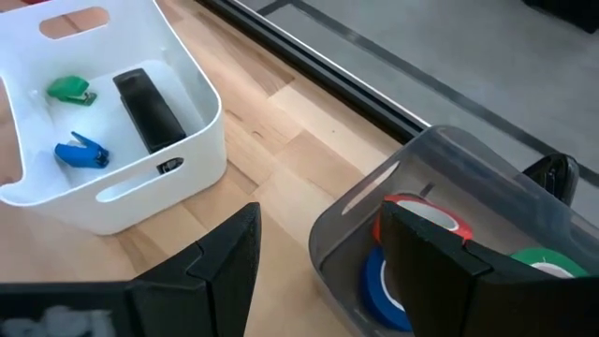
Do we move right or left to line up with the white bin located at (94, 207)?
Left.
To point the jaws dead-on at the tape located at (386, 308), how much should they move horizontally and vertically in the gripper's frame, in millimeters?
Right by 47 mm, then down by 99 mm.
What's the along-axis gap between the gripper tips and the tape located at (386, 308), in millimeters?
About 57 mm.
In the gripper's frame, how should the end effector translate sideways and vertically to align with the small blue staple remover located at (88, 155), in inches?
Left by 7.3 in, then down by 0.9 in.
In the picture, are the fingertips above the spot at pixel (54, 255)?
Yes.
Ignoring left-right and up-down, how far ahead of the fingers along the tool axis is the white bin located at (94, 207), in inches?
About 3.0 in.
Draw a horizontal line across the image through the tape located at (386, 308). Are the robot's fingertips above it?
Yes.
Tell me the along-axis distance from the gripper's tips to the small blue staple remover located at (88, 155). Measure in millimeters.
About 144 mm.
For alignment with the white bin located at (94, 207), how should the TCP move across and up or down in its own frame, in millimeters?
Left by 140 mm, then down by 36 mm.
